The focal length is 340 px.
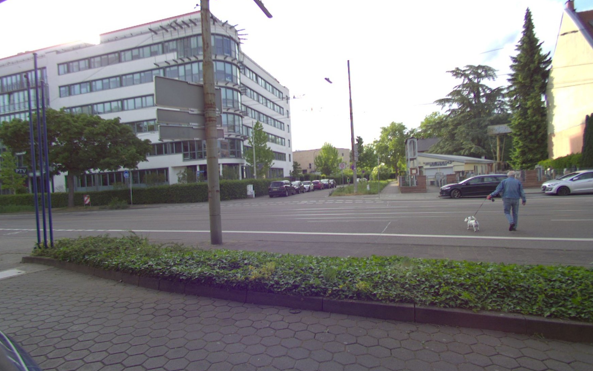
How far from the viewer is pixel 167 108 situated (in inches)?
340

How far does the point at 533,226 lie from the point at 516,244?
8.51ft

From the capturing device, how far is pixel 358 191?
33.1m

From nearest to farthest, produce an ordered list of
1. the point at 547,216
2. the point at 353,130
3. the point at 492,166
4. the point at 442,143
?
the point at 547,216, the point at 353,130, the point at 492,166, the point at 442,143

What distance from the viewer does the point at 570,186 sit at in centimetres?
2174

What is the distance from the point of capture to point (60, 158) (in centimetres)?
2921

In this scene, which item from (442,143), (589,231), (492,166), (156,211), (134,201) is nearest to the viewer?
(589,231)

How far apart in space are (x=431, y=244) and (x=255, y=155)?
110 feet

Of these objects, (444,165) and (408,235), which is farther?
(444,165)

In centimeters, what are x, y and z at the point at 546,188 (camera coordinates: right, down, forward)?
(1624, 15, 2260)

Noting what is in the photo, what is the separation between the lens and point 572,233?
9.21 m

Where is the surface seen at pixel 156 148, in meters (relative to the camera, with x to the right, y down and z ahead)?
(-19.28, -4.93, 45.67)

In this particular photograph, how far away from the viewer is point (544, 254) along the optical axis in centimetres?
676

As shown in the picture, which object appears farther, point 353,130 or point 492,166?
point 492,166

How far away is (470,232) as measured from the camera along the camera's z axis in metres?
9.79

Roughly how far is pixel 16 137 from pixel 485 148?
7750 cm

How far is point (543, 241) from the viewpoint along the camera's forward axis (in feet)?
27.5

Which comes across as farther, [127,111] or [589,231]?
[127,111]

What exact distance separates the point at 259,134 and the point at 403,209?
27745 millimetres

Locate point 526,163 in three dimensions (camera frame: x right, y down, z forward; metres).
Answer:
(26.64, -2.48, 40.25)

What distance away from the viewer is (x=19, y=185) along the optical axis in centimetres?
4107

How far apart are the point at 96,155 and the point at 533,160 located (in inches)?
1817

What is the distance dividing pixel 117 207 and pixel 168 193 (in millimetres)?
4701
